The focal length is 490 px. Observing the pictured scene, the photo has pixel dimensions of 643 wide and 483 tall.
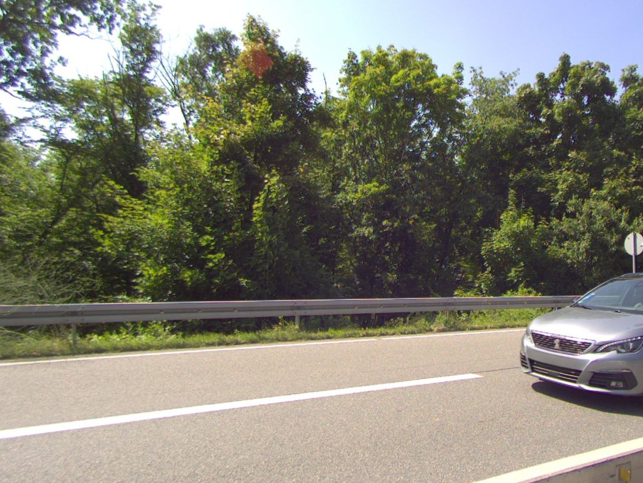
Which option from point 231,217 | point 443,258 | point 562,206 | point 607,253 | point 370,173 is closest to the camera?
point 231,217

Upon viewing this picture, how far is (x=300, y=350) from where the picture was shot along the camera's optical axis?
27.7 feet

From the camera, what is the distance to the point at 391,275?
79.5 feet

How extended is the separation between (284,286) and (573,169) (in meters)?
16.0

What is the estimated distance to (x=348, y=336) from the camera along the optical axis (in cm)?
1016

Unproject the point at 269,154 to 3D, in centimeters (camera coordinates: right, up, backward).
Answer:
(-160, 265, -1614)

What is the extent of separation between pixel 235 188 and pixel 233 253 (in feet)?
6.27

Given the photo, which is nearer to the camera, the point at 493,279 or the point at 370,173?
the point at 493,279

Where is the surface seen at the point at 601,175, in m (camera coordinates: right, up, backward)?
(12.92, 2.99, -21.41)

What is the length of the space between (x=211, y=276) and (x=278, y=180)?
3.47m

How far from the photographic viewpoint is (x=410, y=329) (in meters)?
11.1

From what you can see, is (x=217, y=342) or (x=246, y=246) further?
(x=246, y=246)

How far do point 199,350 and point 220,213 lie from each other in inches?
249

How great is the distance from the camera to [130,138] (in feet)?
72.7

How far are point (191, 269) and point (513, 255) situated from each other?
42.7ft

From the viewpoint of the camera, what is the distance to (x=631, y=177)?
21138mm

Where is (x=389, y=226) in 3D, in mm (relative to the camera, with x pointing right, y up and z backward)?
(3579, 777, -25396)

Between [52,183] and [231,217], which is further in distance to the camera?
[52,183]

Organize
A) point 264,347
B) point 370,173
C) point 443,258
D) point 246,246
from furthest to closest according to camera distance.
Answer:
point 443,258
point 370,173
point 246,246
point 264,347

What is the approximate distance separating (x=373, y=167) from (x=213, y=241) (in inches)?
526

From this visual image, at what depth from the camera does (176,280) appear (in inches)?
539

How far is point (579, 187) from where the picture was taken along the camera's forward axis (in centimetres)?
2143

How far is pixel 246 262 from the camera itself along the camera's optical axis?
14.6 metres
